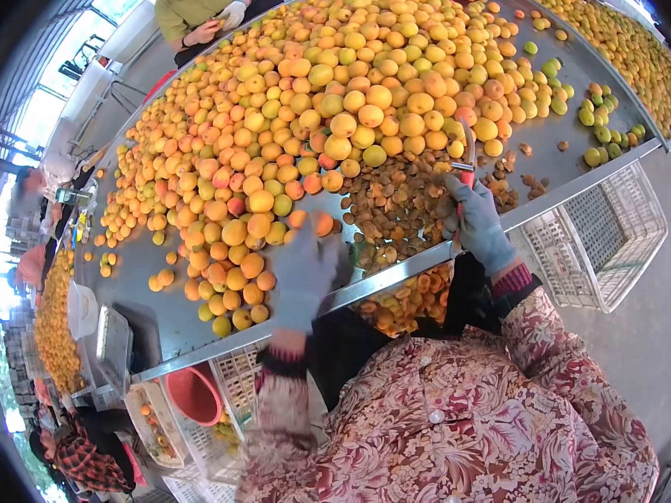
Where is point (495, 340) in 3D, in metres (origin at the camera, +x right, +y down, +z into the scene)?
(0.232, 0.127, 0.308)

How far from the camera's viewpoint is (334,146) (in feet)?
1.36

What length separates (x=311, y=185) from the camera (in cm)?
44.7

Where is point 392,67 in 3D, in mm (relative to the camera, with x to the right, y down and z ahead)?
(101, -357, 396)

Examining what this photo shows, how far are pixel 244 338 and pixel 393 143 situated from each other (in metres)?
0.43

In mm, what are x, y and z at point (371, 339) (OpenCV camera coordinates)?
(68, 168, 469)

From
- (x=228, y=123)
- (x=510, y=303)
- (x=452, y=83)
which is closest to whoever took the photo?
(x=510, y=303)

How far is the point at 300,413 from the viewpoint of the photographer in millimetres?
276

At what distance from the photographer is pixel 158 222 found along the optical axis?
1.877 ft

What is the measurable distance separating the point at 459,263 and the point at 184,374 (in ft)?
2.85

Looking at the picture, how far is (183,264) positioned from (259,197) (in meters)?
0.30

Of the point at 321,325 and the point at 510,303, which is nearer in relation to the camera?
the point at 510,303

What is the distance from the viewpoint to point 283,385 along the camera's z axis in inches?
10.89

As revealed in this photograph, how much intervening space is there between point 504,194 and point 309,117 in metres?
0.37

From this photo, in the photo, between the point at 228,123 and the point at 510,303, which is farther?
the point at 228,123

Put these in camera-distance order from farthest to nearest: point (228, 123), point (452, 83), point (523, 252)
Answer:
point (523, 252) → point (228, 123) → point (452, 83)

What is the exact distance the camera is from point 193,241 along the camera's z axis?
1.443 feet

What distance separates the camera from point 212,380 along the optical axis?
630 mm

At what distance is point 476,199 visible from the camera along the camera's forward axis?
0.28 metres

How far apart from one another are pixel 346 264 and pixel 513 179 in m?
0.35

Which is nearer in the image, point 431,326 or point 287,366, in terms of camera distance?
point 287,366

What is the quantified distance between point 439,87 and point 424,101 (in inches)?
1.59

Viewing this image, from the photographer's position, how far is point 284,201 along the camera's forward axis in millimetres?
461
